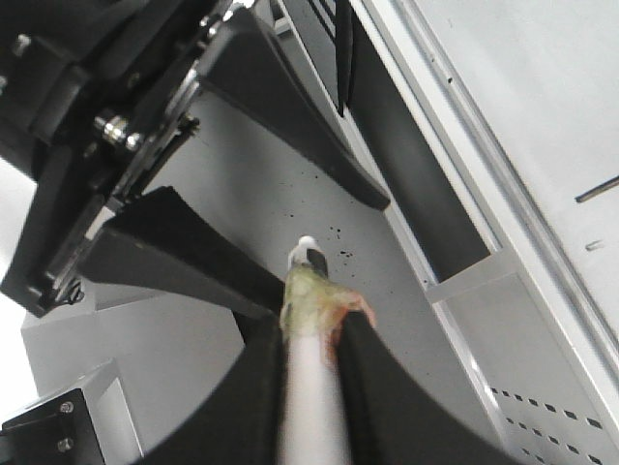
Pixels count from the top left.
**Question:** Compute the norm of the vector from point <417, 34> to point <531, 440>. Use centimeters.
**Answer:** About 47.3 centimeters apart.

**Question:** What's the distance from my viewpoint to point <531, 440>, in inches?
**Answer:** 21.7 inches.

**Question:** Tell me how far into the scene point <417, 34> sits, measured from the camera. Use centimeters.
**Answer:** It's roughly 34.5 centimeters from the lens.

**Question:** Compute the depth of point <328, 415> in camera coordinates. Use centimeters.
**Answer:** Around 8.5 centimeters.

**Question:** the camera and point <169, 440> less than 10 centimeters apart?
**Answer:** Yes.

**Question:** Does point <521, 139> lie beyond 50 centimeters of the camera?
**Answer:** No.

